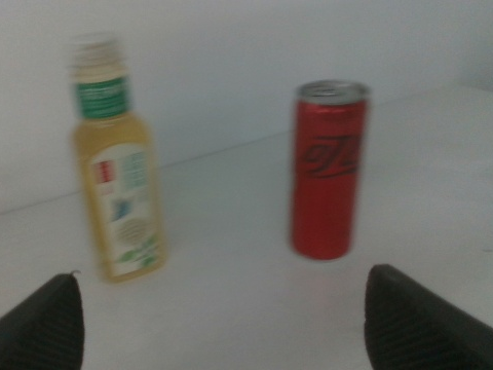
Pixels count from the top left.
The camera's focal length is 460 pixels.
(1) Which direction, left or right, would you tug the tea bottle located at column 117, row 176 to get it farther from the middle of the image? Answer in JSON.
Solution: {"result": "left"}
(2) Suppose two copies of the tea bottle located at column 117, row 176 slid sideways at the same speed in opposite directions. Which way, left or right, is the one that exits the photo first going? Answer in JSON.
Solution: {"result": "left"}
